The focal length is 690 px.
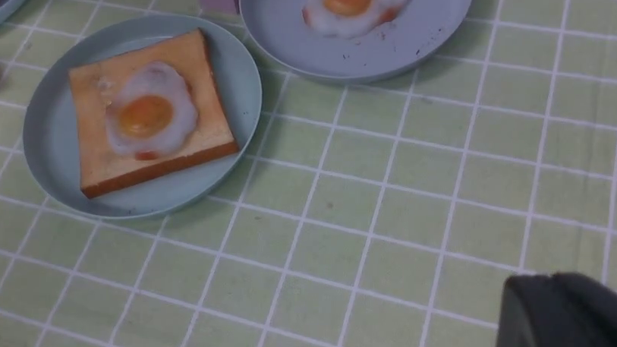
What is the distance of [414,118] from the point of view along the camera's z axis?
1.674ft

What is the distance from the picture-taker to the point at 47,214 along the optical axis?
19.80 inches

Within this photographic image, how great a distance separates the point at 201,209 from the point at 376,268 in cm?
13.2

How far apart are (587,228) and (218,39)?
0.305 m

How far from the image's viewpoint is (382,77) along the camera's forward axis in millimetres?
520

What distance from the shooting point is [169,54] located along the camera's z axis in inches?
21.22

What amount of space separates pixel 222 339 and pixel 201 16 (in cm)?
28.3

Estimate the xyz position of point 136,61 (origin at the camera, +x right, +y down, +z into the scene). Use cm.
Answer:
(-13.7, -8.9, 53.9)

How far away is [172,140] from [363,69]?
157 mm

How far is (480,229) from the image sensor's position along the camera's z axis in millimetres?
461

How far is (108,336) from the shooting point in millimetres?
451

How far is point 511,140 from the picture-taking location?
0.492 meters

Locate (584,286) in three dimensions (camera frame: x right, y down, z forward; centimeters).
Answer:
(4.1, 1.7, 10.4)

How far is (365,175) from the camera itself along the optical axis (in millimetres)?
491

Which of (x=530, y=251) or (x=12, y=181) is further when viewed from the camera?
(x=12, y=181)

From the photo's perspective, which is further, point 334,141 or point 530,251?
point 334,141

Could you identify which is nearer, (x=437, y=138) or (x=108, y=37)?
(x=437, y=138)

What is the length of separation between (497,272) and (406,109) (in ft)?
0.453

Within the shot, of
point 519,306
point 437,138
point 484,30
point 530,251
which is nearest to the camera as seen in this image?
point 519,306

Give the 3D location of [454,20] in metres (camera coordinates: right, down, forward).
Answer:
(0.113, -0.118, 0.536)

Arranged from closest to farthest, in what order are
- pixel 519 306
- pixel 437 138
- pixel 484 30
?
pixel 519 306, pixel 437 138, pixel 484 30

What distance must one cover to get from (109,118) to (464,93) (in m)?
0.265

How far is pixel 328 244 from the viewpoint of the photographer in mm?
467
